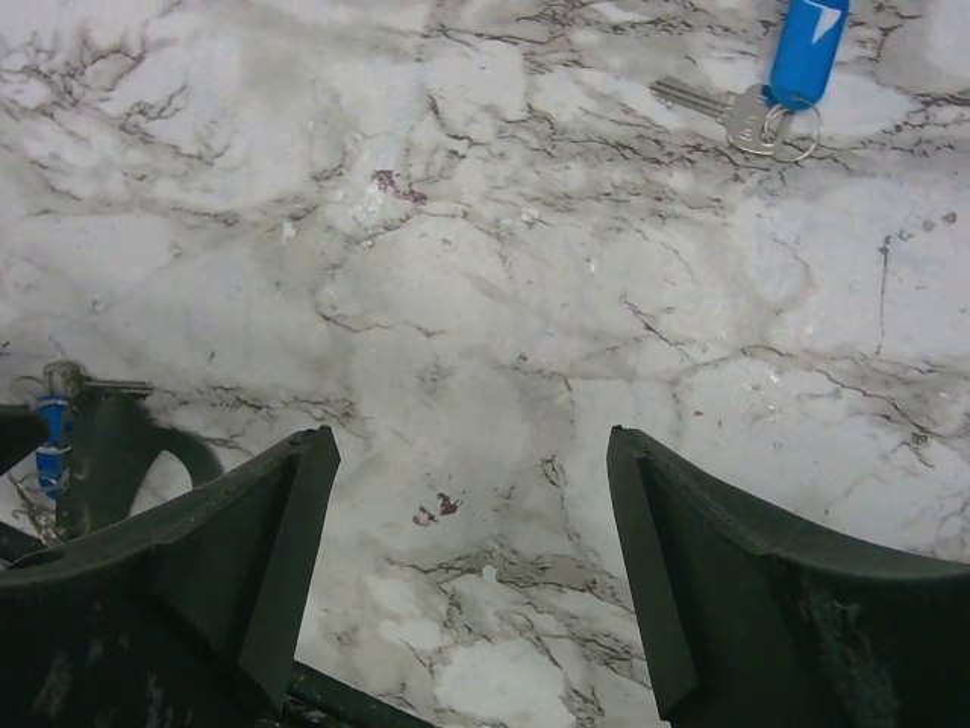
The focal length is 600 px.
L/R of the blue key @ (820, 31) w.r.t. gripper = Right
